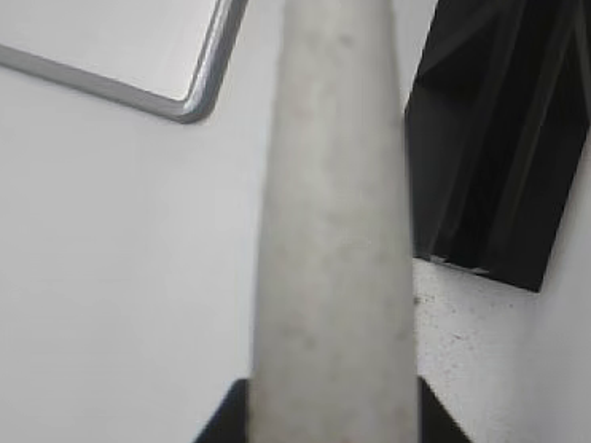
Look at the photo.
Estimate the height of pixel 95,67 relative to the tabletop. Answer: 0.0 cm
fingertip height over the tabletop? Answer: 23.3 cm
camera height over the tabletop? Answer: 35.3 cm
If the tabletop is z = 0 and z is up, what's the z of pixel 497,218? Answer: 11.6 cm
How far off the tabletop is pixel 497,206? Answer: 11.7 cm
